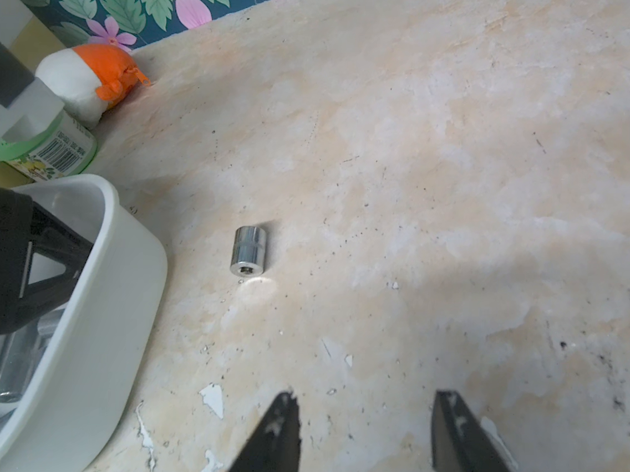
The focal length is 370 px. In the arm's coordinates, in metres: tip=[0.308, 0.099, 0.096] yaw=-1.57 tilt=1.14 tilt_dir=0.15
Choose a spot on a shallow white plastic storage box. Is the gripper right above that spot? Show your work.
Shallow white plastic storage box: at (120, 290)
Where the gripper would land: (417, 451)
Offset right in the picture ≈ -0.151 m
Offset up in the picture ≈ 0.069 m
Picture right, in the arm's axes = (cos(yaw), sin(yaw)) = (cos(-1.57), sin(-1.57)) = (0.001, -1.000)
Picture up, in the arm's axes = (-sin(yaw), cos(yaw)) = (1.000, 0.001)
Move = offset right × picture right + offset up × picture up = -0.151 × (0.001, -1.000) + 0.069 × (1.000, 0.001) = (0.069, 0.151) m
New position = tip + move = (0.308, 0.099) + (0.069, 0.151) = (0.377, 0.250) m
Distance to move = √(0.069² + 0.151²) = 0.166 m
Lined up (within 0.02 m)? 0.166 ≥ 0.02, so no
